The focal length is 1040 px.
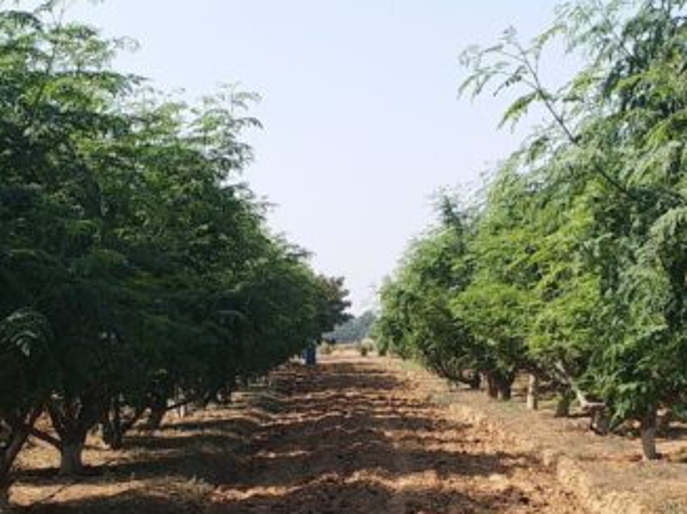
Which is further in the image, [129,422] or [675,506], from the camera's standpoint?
[129,422]

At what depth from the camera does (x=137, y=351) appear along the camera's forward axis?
14030 millimetres

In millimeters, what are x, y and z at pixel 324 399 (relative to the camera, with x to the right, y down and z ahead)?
(-716, 5525, 39947)

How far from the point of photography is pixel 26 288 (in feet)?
32.0

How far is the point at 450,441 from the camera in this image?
2414 centimetres

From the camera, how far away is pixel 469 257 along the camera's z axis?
99.8 feet

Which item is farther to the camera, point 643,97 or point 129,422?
point 129,422

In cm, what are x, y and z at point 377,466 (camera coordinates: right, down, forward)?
(64, 398, 1952)

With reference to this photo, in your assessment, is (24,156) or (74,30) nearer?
(24,156)

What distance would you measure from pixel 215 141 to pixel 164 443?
722 cm

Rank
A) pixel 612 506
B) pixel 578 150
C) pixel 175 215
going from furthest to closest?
pixel 175 215
pixel 612 506
pixel 578 150

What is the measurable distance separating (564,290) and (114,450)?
10.5 metres

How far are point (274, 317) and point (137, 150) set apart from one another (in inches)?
447

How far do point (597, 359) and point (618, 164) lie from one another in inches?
249

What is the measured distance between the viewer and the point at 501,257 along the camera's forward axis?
23.1 m

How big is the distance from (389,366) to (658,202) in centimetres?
7022

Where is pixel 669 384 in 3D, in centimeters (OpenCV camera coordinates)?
(418, 165, 1320)

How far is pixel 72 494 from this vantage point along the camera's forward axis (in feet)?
52.9

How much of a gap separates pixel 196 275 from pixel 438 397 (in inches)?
915

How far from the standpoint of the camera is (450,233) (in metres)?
39.2

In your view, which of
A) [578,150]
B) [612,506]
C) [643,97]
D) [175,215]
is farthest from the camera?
[175,215]

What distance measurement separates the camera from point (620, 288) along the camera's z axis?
1060 cm

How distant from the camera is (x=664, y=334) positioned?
11536mm
